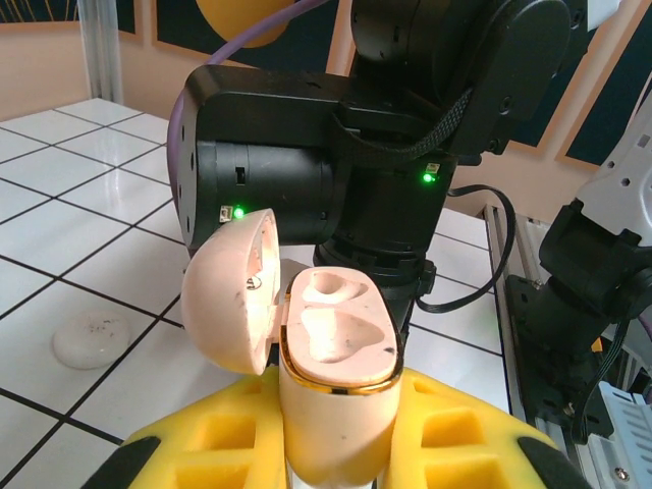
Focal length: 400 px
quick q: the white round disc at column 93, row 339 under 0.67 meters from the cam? Yes.
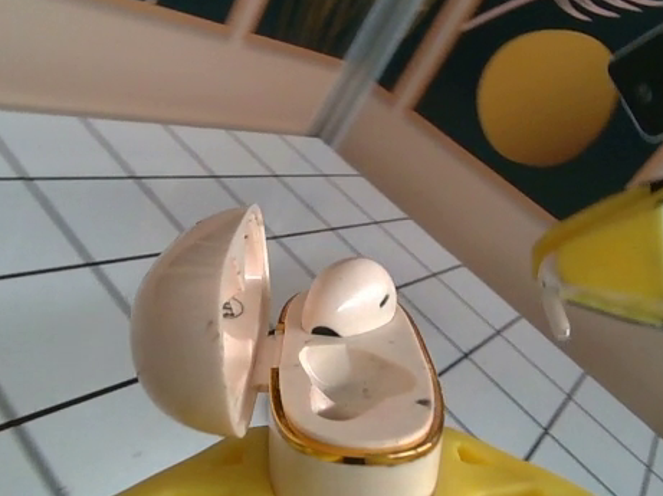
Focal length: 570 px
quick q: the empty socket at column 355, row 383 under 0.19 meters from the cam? Yes.
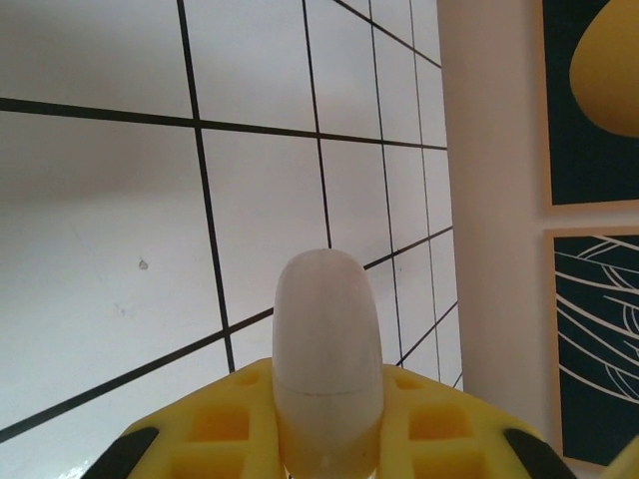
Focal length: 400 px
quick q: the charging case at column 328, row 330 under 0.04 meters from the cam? No.
